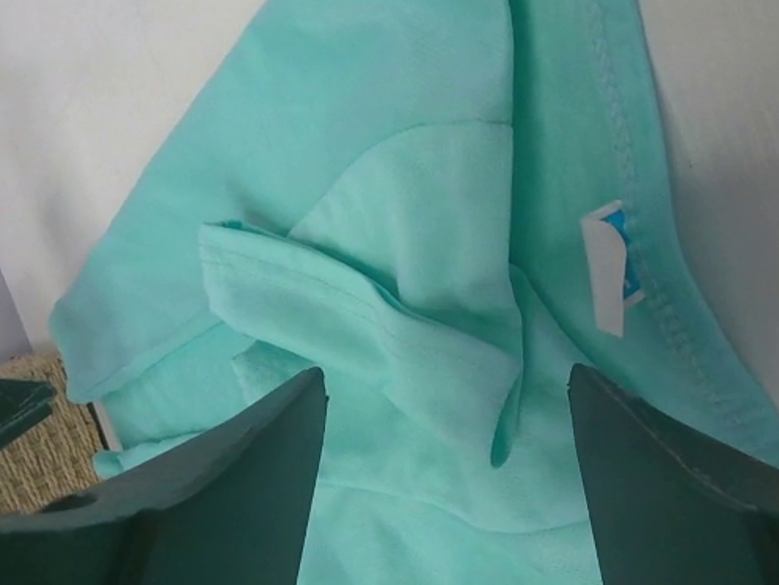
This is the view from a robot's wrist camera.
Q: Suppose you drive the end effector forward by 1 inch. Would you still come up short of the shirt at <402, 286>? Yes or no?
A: yes
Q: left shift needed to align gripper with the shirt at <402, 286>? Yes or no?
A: yes
